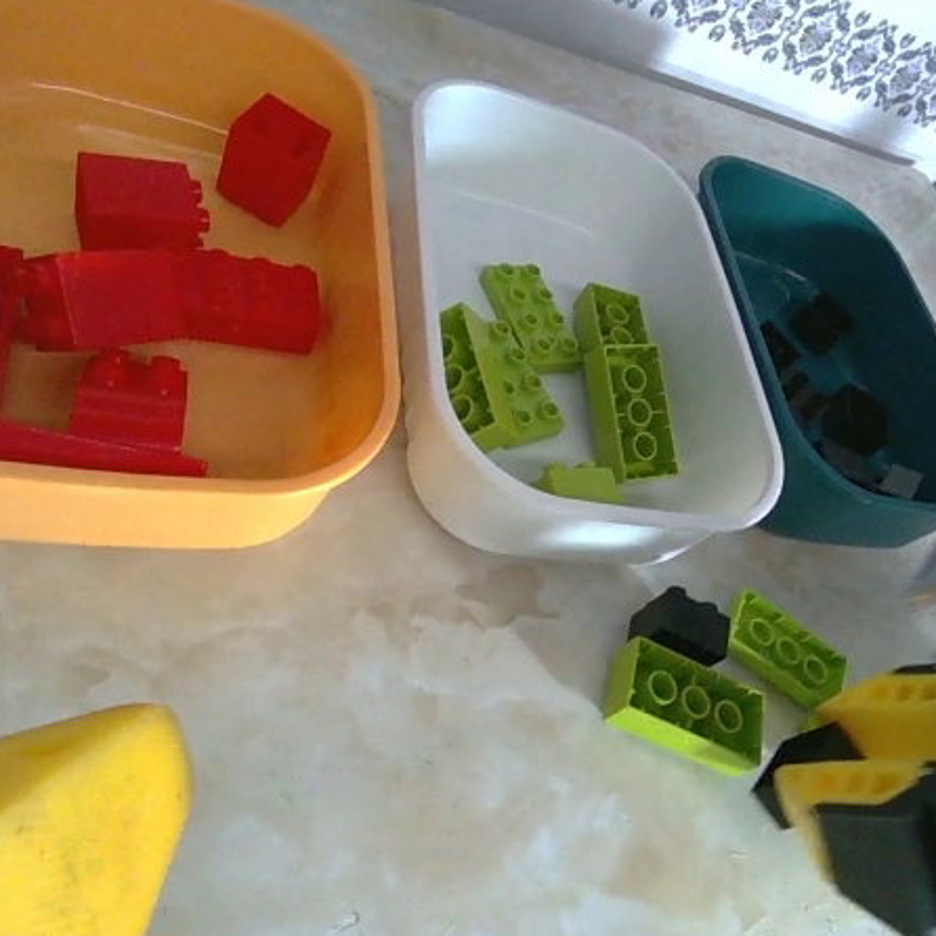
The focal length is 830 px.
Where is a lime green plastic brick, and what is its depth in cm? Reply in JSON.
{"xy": [664, 697], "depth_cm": 32.7}
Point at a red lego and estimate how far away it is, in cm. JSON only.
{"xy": [278, 145], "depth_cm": 34.9}
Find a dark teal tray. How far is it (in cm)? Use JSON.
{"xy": [796, 244], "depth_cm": 56.2}
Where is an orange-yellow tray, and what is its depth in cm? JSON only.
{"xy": [72, 51], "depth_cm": 34.4}
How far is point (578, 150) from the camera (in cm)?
44.8
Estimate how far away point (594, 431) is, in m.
0.396
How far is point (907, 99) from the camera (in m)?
0.782
